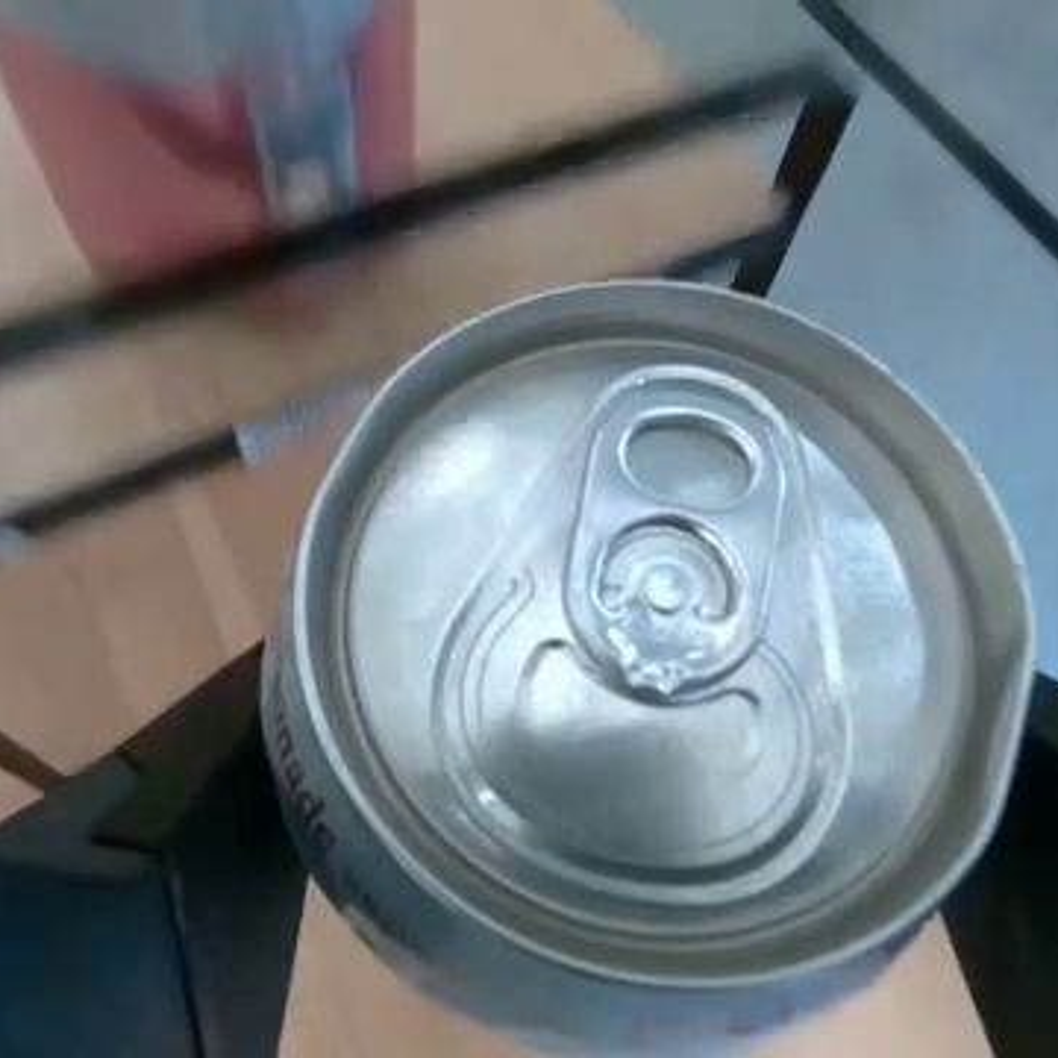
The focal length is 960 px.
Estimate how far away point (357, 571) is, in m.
0.075
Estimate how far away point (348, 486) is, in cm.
7.5
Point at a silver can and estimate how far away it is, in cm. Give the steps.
Pixel: (653, 645)
Opposite edges: (296, 567), (1005, 780)
Apparent span = √((1005 − 296)² + (780 − 567)²) = 740 px
True span ≈ 5.5 cm
Depth = focal length × true span / apparent span = 960 × 5.5 / 740 = 7.1 cm
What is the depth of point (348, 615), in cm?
7.4
